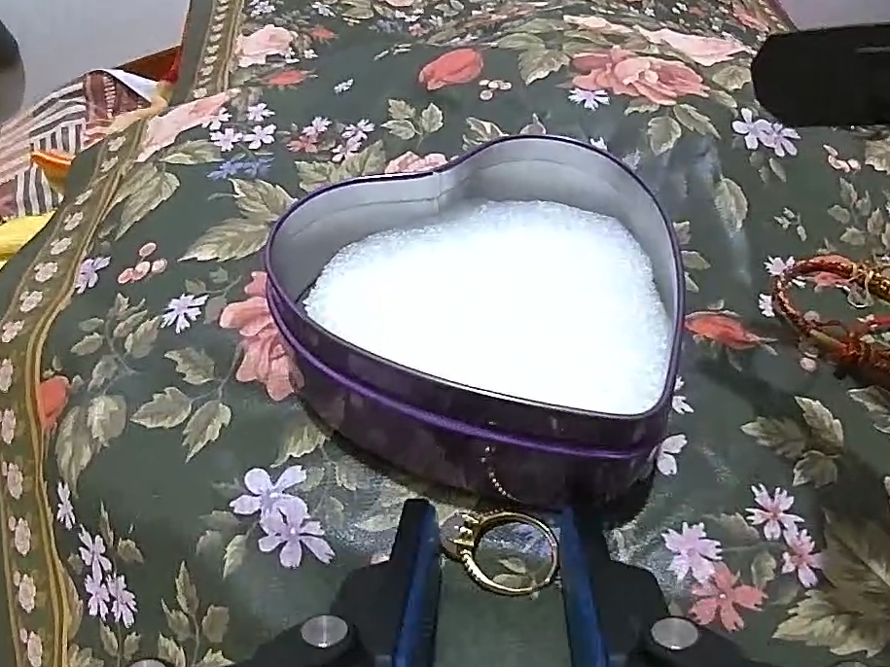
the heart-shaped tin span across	8.5 centimeters
